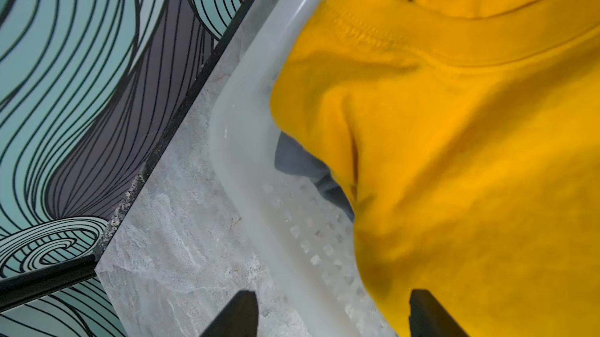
**Question:** How far the fingers are from the mustard t-shirt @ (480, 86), in inches? No need to be exact. Digits only.
**Answer:** 4

